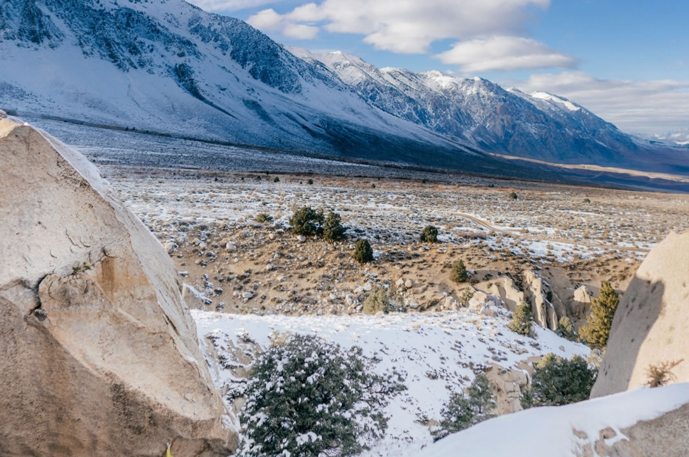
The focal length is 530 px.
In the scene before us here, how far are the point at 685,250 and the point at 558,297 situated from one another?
797 inches

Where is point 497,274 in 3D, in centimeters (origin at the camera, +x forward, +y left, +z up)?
(3132, -875, -266)

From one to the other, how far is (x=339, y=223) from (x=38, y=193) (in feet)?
92.2

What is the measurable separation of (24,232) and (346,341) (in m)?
12.8

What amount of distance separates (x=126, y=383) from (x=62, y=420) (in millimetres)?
979

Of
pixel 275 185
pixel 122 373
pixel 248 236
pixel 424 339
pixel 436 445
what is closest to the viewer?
pixel 436 445

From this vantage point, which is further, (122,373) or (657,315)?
(657,315)

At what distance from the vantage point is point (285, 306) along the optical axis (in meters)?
27.3

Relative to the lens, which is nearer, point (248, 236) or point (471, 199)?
point (248, 236)

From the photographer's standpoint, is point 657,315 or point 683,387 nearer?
point 683,387

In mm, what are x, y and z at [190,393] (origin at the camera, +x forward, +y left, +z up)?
(8203, 2437, -2614)

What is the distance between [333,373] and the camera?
13768 mm

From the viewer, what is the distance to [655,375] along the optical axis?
10117mm

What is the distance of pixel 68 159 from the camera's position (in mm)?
8592

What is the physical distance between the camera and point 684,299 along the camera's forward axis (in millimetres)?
10596

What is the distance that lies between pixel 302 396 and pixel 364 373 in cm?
306

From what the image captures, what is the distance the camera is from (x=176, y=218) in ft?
119

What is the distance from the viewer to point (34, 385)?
704 centimetres

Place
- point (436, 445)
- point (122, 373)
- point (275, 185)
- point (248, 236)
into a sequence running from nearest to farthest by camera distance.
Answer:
point (436, 445)
point (122, 373)
point (248, 236)
point (275, 185)

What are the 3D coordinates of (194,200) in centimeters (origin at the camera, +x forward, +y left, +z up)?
(4583, 1309, 237)

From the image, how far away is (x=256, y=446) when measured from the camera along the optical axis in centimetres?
1268

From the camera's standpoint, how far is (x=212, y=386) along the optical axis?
29.0ft

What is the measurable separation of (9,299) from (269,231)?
92.3 feet
